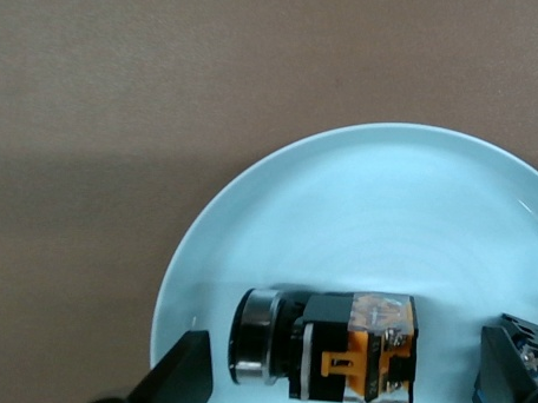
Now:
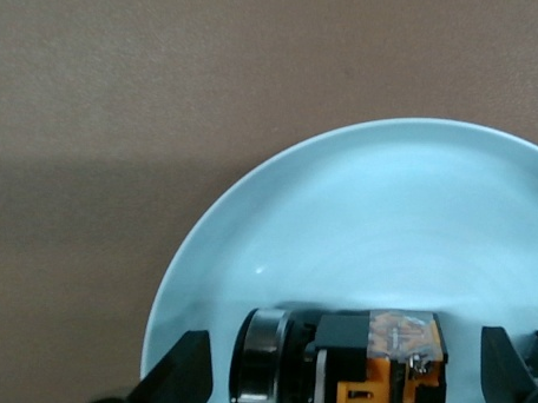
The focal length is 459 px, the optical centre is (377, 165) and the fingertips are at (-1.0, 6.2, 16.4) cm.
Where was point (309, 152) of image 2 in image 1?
[301, 152]
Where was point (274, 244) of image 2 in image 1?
[269, 232]
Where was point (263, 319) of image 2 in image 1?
[258, 298]
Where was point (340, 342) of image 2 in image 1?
[325, 317]
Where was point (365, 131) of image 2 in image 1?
[351, 133]
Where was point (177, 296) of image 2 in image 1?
[182, 279]
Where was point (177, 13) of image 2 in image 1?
[186, 24]
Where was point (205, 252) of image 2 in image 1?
[207, 240]
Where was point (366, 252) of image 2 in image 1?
[351, 241]
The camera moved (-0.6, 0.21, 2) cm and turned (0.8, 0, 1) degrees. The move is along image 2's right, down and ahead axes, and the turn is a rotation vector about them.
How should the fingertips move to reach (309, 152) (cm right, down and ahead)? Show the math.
Same point in image 1: (301, 152)
Lens distortion: small
With the camera's turn undone = (301, 152) rotated by (-0.8, 0, -1) degrees = (301, 160)
Parallax in x = 301 − 309 = -8 px, too small to triangulate
Estimated depth ≈ 15.1 cm
Right of the camera = (x − centre x) × depth ÷ focal length = (309 − 377) × 15.1 ÷ 459 = -2.2 cm
Down from the camera = (y − centre y) × depth ÷ focal length = (152 − 165) × 15.1 ÷ 459 = -0.4 cm
Offset = (right, down, depth) − fingertips = (-2.2, -0.4, 15.1) − (-1.0, 6.2, 16.4) = (-1.2, -6.6, -1.3) cm
Is that point where the fingertips would close? no
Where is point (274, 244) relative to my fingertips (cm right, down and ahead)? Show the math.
Same point in image 1: (269, 232)
Lens distortion: small
With the camera's turn undone = (269, 232) rotated by (-0.8, 0, -1) degrees = (270, 240)
Parallax in x = 270 − 274 = -4 px, too small to triangulate
Estimated depth ≈ 16.5 cm
Right of the camera = (x − centre x) × depth ÷ focal length = (274 − 377) × 16.5 ÷ 459 = -3.7 cm
Down from the camera = (y − centre y) × depth ÷ focal length = (244 − 165) × 16.5 ÷ 459 = 2.8 cm
Offset = (right, down, depth) − fingertips = (-3.7, 2.8, 16.5) − (-1.0, 6.2, 16.4) = (-2.7, -3.4, 0.1) cm
Is that point where the fingertips would close? no
